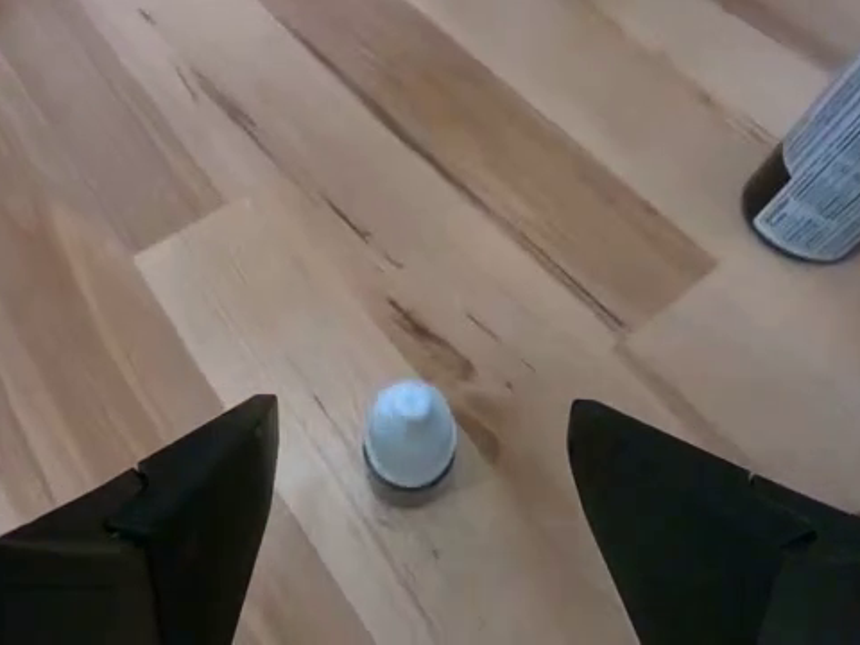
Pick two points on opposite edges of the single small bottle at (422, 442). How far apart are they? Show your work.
Actual size: about 1.6 cm
Edges: (364, 442), (455, 442)
Apparent size = 455 - 364 = 91 px
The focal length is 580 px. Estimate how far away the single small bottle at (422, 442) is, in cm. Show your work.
Distance from the camera = focal length * actual size / apparent size = 580 * 1.6 / 91 = 10.2 cm
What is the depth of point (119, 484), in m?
0.07
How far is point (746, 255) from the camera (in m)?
0.16
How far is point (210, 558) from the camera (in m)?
0.07
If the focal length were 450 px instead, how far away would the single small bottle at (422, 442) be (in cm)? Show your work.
Distance from the camera = focal length * actual size / apparent size = 450 * 1.6 / 91 = 7.9 cm
